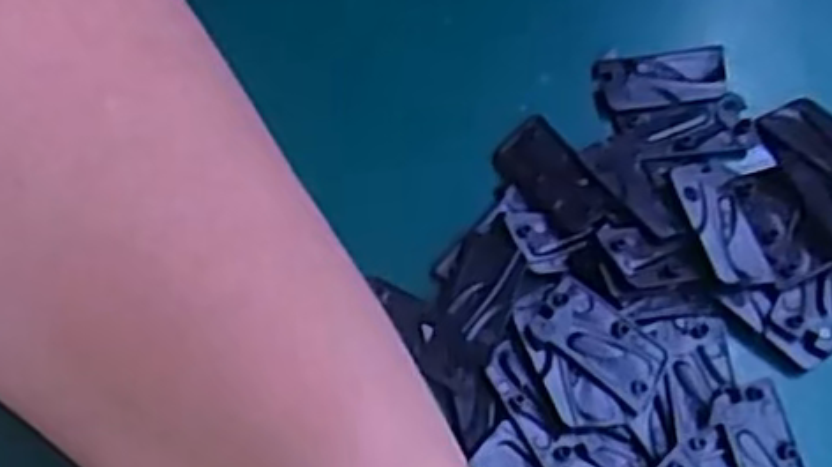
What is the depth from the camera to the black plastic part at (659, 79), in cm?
30.0
